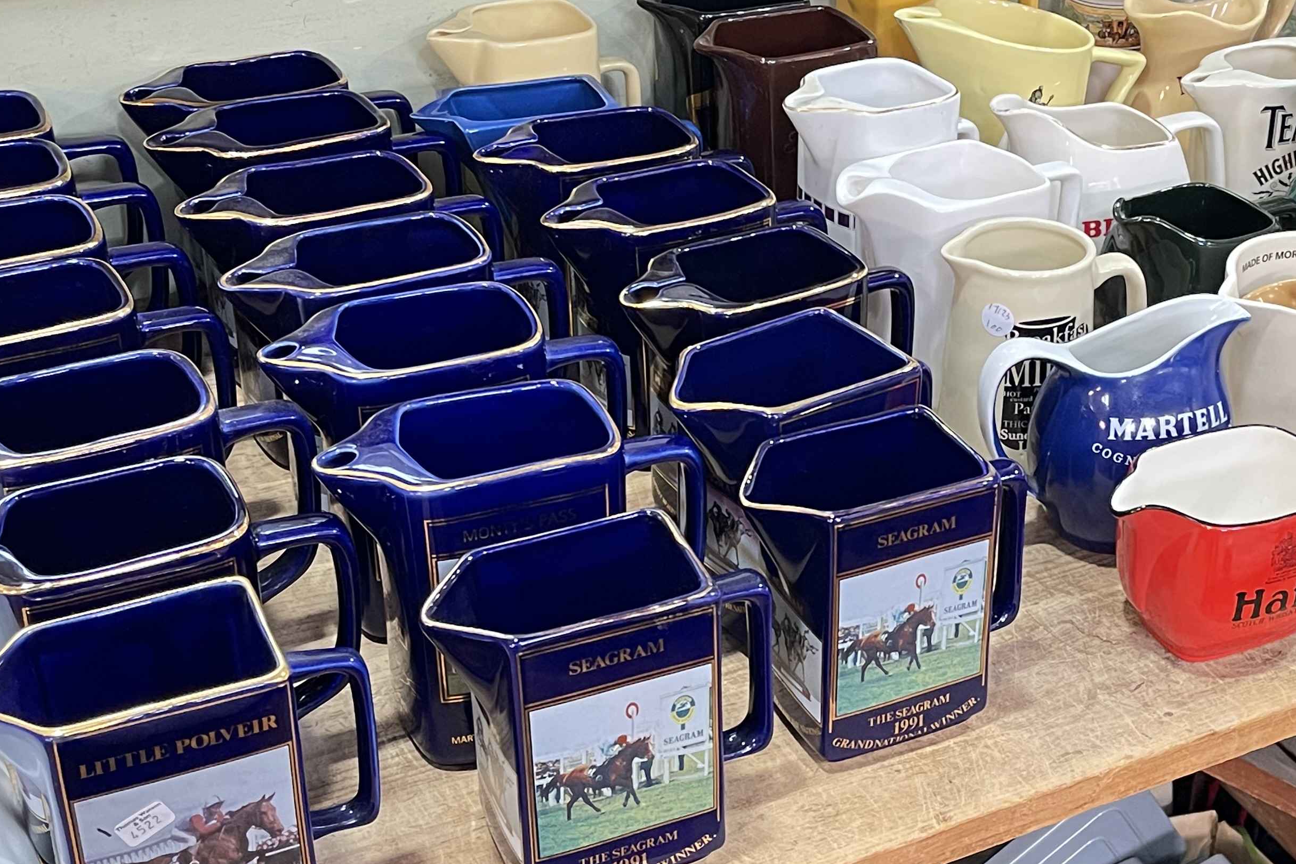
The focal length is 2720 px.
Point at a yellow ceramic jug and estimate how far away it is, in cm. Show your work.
Position in the image: (1007, 54)
Edges: (904, 32), (1134, 77)
Apparent size = √((1134 − 904)² + (77 − 32)²) = 234 px
Real size ≈ 14.0 cm
Depth = focal length × real size / apparent size = 2720 × 14.0 / 234 = 162.7 cm
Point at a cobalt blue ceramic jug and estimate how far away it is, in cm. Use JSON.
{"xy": [171, 784], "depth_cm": 108.9}
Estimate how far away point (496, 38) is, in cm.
165.1
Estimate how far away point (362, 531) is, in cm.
122.9
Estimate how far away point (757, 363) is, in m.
1.327
